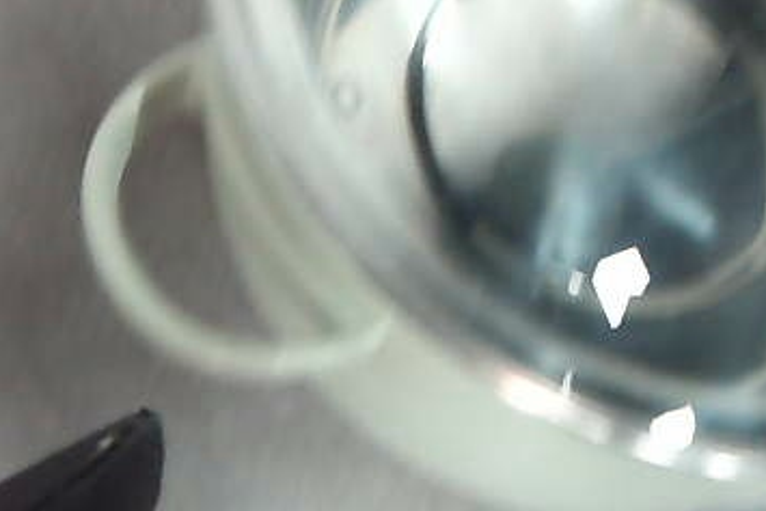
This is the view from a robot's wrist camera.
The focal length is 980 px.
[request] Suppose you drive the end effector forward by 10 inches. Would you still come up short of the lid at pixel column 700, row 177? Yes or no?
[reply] no
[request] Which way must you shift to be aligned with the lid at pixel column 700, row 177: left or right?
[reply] right
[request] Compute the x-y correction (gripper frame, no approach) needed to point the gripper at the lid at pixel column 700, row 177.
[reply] 2.9 inches right / 1.2 inches down
